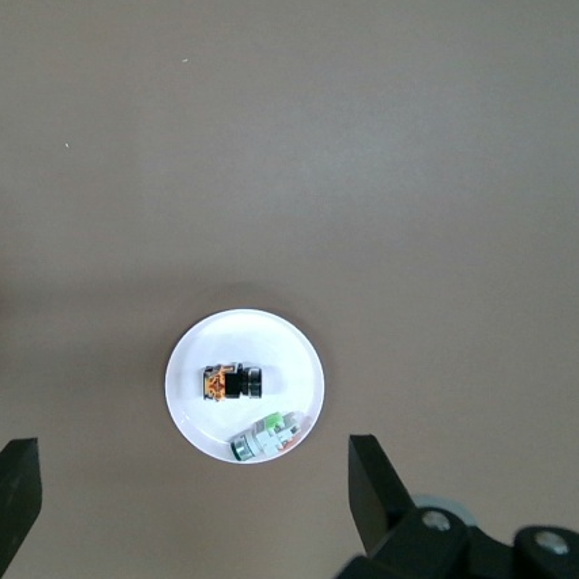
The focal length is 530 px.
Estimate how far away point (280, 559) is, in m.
0.644
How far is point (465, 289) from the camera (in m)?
0.607
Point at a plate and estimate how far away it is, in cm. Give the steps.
Pixel: (254, 338)
Edge pixels: (166, 387), (323, 387)
Size in pixels = 323 − 166 = 157 px
Actual size ≈ 18.4 cm
Distance from the camera = focal length × actual size ÷ size in pixels = 530 × 18.4 ÷ 157 = 62.1 cm
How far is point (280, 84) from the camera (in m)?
0.593
